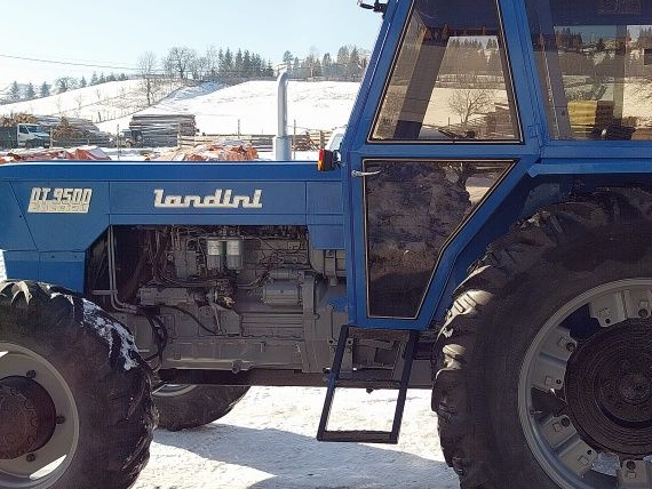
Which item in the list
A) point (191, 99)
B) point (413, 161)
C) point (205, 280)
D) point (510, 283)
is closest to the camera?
point (510, 283)

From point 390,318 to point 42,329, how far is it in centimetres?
152

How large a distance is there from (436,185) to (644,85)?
37.7 inches

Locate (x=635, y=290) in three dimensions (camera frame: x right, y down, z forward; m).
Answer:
(1.24, 0.18, 2.97)

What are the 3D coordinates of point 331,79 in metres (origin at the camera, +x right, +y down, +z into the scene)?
(0.51, -12.92, 61.26)

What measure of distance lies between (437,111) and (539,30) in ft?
1.74

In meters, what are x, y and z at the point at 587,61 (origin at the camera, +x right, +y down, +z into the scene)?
(1.07, -0.75, 3.10)

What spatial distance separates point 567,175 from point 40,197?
259 centimetres

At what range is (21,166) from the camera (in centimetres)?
403

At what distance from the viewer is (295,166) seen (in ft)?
12.1

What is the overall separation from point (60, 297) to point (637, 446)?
8.28 feet

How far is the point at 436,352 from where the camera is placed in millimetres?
3036

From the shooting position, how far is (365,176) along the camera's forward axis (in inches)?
135

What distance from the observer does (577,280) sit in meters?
2.85

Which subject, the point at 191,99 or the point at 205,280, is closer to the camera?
the point at 205,280

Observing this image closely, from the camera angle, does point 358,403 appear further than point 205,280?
Yes

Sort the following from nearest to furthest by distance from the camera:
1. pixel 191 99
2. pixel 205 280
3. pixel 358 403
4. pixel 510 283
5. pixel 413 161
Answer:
pixel 510 283 → pixel 413 161 → pixel 205 280 → pixel 358 403 → pixel 191 99

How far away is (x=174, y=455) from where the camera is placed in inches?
182

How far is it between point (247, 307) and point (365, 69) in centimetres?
143

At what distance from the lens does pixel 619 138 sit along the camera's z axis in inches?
121

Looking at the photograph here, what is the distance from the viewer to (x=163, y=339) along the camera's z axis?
4116 millimetres

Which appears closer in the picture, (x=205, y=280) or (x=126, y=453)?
(x=126, y=453)

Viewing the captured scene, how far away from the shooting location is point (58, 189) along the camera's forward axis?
4.02 m
